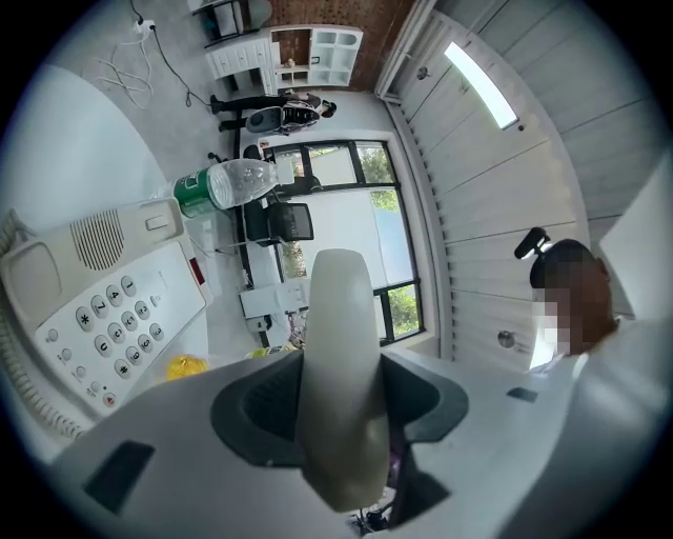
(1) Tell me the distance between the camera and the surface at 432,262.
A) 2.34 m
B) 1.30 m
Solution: A) 2.34 m
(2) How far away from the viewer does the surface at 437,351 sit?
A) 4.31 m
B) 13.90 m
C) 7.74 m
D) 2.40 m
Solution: D) 2.40 m
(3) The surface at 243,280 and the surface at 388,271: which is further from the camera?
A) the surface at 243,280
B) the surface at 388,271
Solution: B) the surface at 388,271
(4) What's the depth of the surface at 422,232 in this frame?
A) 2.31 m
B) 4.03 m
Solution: A) 2.31 m
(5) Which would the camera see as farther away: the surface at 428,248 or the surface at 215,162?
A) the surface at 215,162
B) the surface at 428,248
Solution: B) the surface at 428,248
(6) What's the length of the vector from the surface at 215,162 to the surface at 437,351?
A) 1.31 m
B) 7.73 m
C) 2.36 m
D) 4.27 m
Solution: D) 4.27 m
